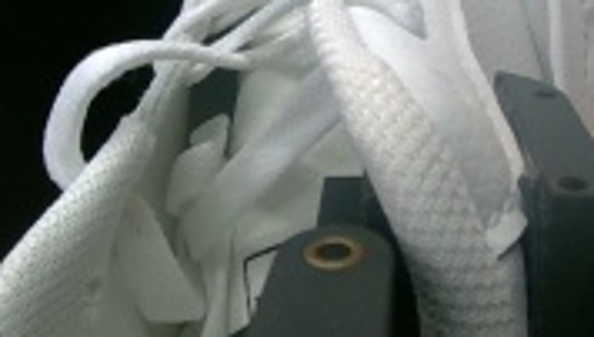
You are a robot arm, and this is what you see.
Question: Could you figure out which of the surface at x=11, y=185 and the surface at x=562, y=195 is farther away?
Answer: the surface at x=11, y=185

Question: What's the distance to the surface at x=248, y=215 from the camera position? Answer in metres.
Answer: 0.124 m

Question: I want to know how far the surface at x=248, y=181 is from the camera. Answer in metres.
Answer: 0.122 m

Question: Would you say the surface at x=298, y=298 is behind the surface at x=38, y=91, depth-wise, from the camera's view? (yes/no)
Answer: no

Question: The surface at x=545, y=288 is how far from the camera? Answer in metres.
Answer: 0.076 m

